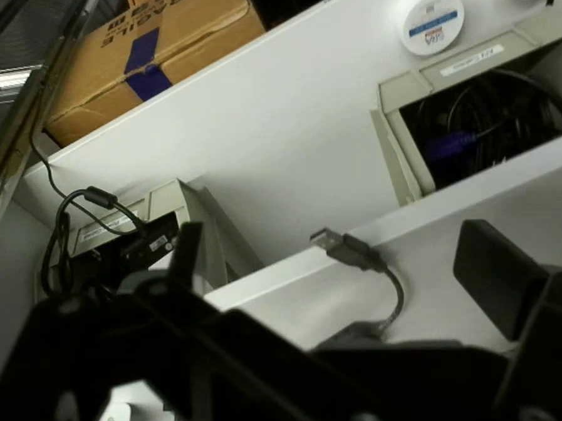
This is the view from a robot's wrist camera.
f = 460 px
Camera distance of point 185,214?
19.9 inches.

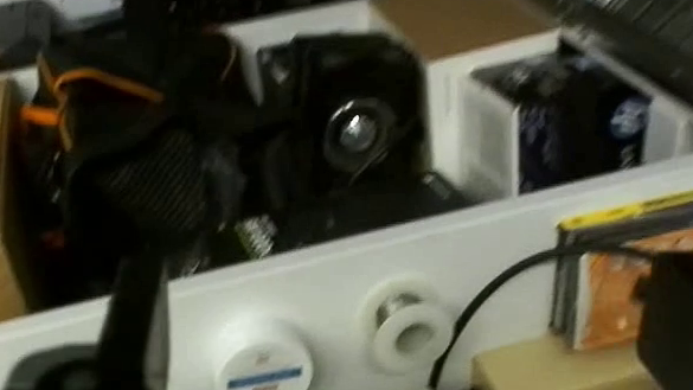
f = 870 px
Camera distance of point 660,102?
22.7 inches.

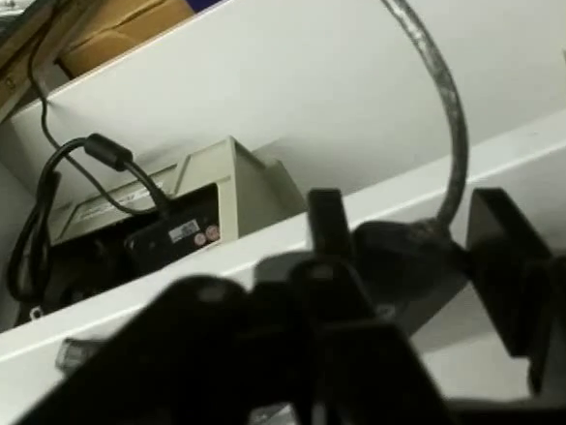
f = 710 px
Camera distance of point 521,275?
5.2 inches.

